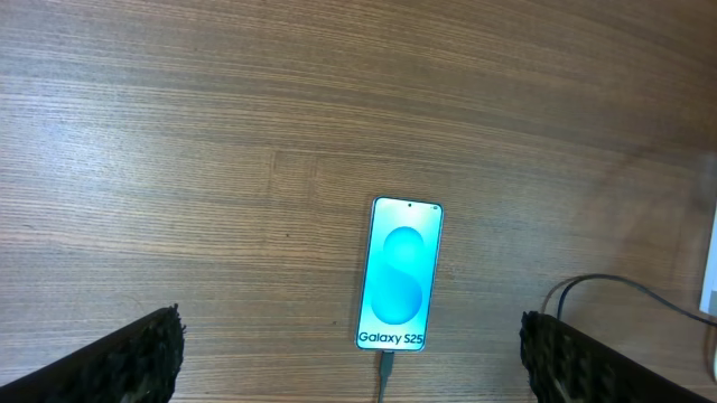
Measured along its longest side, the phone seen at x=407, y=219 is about 0.14 m.
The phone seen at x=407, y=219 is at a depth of 0.34 m.
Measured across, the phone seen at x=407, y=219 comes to 0.07 m.
